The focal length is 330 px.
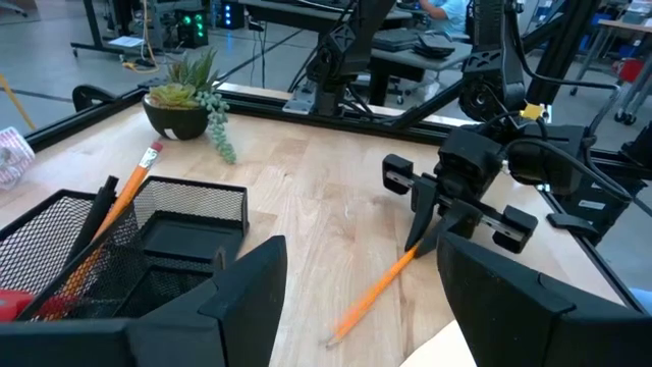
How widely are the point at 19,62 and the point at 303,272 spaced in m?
4.323

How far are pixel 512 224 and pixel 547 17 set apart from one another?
0.371 m

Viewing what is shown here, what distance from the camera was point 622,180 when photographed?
1.953 ft

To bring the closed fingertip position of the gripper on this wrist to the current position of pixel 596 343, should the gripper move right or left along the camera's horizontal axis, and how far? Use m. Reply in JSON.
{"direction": "right", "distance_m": 0.031}

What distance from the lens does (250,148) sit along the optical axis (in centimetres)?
51.6

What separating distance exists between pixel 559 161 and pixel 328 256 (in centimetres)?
25.5

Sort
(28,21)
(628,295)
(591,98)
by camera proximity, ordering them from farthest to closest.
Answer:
(28,21), (591,98), (628,295)

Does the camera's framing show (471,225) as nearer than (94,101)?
Yes

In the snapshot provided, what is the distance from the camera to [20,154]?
0.364 metres

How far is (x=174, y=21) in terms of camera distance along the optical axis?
4.195 metres

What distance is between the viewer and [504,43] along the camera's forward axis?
36.8cm

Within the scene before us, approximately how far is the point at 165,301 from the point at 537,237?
418 millimetres

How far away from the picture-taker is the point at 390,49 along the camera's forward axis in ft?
3.367

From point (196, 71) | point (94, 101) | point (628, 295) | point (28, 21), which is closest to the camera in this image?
point (628, 295)

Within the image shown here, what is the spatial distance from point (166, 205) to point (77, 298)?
0.547 feet

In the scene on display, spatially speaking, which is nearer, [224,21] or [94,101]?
[94,101]

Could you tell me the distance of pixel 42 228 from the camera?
0.670 ft

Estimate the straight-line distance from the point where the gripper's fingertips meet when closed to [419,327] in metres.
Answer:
0.207

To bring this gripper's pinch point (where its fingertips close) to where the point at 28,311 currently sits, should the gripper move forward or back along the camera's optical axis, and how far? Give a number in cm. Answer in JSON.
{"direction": "forward", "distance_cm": 4.0}

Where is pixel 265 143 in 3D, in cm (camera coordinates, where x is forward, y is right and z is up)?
(53.5, -10.2, 7.1)

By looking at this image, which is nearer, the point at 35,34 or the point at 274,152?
the point at 274,152

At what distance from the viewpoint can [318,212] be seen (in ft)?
1.305

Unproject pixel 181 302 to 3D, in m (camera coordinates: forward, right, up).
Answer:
(0.064, -0.029, -0.022)

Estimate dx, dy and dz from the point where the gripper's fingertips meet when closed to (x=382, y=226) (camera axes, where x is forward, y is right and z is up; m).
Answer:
(0.279, 0.053, -0.028)

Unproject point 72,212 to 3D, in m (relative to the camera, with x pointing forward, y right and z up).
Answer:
(0.220, -0.173, -0.017)

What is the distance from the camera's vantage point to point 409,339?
0.879ft

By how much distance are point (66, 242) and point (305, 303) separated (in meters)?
0.181
